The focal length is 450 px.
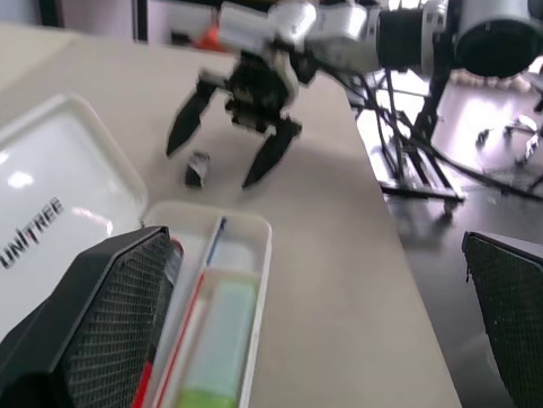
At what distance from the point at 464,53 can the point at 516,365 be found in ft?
1.09

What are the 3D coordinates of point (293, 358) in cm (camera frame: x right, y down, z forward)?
(1.3, 8.9, 25.2)

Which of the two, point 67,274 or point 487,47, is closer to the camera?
point 67,274

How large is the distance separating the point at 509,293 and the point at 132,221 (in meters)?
0.21

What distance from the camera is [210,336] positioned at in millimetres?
239

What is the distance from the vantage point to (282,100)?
16.28 inches

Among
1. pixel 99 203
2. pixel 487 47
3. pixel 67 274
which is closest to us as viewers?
pixel 67 274

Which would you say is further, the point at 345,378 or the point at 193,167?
the point at 193,167

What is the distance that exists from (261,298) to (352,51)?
260 mm

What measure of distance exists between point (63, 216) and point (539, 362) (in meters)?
0.20

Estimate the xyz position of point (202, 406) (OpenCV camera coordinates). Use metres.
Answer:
(-0.032, 0.094, 0.204)

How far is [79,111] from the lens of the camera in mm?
241

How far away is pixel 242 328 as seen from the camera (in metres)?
0.24

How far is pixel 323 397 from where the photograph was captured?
23.2 centimetres

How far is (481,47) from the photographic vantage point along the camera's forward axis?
345 mm

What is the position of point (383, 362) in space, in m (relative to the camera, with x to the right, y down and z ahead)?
(0.066, 0.093, 0.256)

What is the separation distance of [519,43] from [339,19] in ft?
0.52

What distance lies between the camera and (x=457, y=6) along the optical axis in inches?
14.31

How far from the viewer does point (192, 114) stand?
1.350 ft

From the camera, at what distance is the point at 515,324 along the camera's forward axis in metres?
0.08

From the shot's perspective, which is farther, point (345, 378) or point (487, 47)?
point (487, 47)

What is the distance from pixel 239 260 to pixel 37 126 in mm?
148

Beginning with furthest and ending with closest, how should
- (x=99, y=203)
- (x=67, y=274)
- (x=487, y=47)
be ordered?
(x=487, y=47) → (x=99, y=203) → (x=67, y=274)
